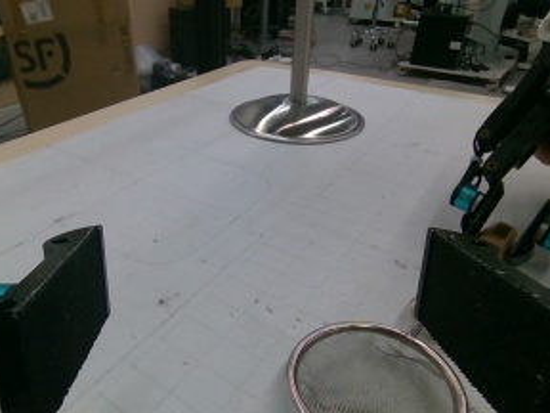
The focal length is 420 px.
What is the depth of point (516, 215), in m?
0.303
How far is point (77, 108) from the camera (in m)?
1.879
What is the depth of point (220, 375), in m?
0.192
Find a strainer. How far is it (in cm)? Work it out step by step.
Pixel: (377, 389)
Edge pixels: (293, 390), (463, 390)
Size in the image = 463 - 293 = 170 px
Real size: about 7.2 cm
Depth = focal length * real size / size in the image = 420 * 7.2 / 170 = 17.8 cm
